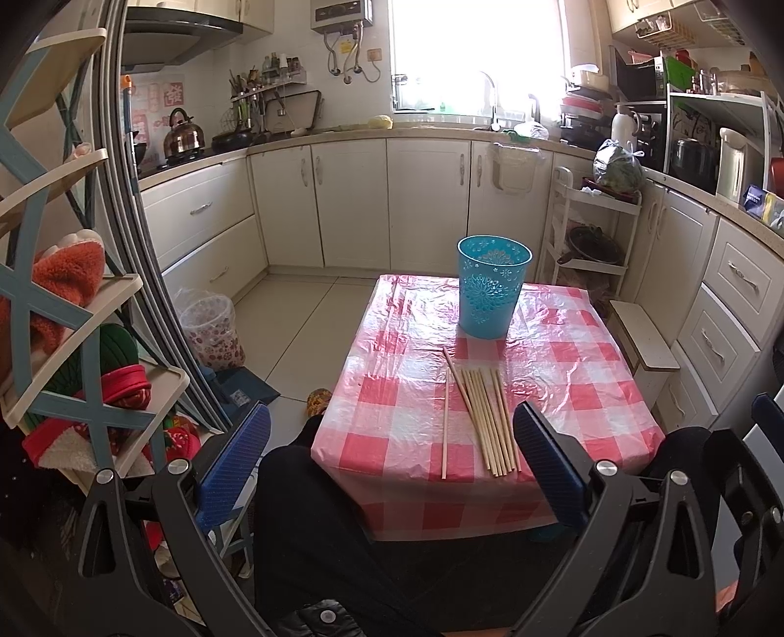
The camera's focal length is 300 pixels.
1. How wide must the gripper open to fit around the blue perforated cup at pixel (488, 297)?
4.2 in
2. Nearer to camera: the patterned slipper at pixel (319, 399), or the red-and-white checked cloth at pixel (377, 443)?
the red-and-white checked cloth
